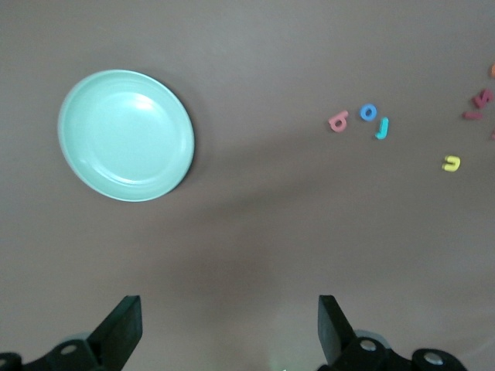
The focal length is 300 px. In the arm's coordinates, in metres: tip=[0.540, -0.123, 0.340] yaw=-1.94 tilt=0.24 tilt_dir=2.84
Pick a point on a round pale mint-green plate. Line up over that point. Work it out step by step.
Round pale mint-green plate: pixel (126, 135)
Where the gripper would land: (239, 158)
Offset right in the image: about -0.175 m
Offset up in the image: about 0.044 m
Image right, in the arm's axes = (cos(yaw), sin(yaw)) = (cos(-1.94), sin(-1.94)) = (-0.361, -0.933)
Image up, in the arm's axes = (-sin(yaw), cos(yaw)) = (0.933, -0.361)
Move = offset right * image right + offset up * image up = -0.175 * (-0.361, -0.933) + 0.044 * (0.933, -0.361) = (0.104, 0.147) m
Goal = tip + move = (0.540, -0.123) + (0.104, 0.147) = (0.644, 0.024) m
Length of the move = sqrt(0.104^2 + 0.147^2) = 0.180 m
Lined up to begin with (within 0.02 m)? 0.180 >= 0.02, so no
